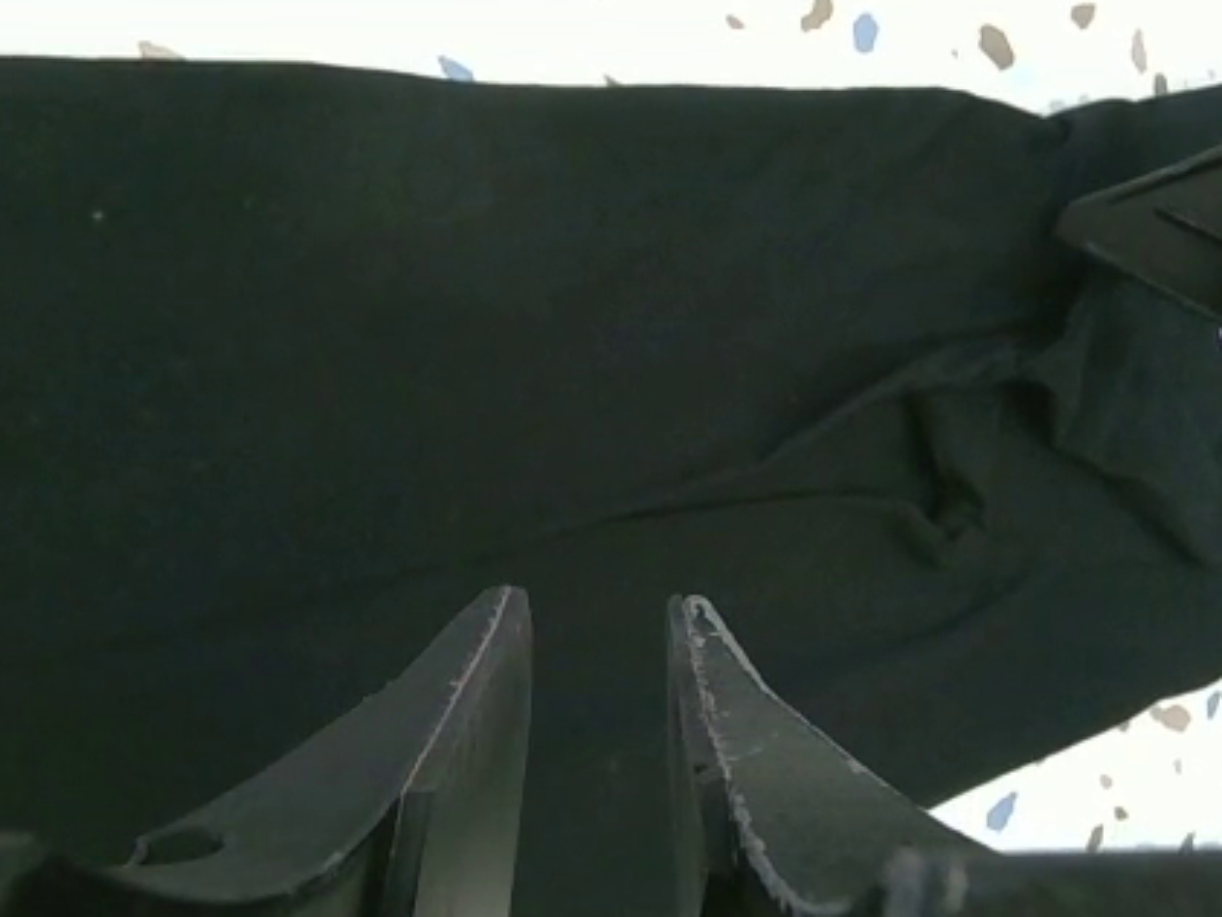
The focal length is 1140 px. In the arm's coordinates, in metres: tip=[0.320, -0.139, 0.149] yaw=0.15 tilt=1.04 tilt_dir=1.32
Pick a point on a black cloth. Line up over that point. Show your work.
Black cloth: pixel (146, 387)
Where the gripper would land: (287, 564)
Offset right in the image ≈ -0.032 m
Offset up in the image ≈ 0.039 m
Image right, in the arm's axes = (cos(yaw), sin(yaw)) = (cos(0.15), sin(0.15)) = (0.989, 0.149)
Image up, in the arm's axes = (-sin(yaw), cos(yaw)) = (-0.149, 0.989)
Move = offset right × image right + offset up × image up = -0.032 × (0.989, 0.149) + 0.039 × (-0.149, 0.989) = (-0.037, 0.034) m
Goal = tip + move = (0.320, -0.139) + (-0.037, 0.034) = (0.283, -0.105) m
Distance to move = √((-0.037)² + 0.034²) = 0.050 m
Lined up before moving (within 0.02 m)? 0.050 ≥ 0.02, so no
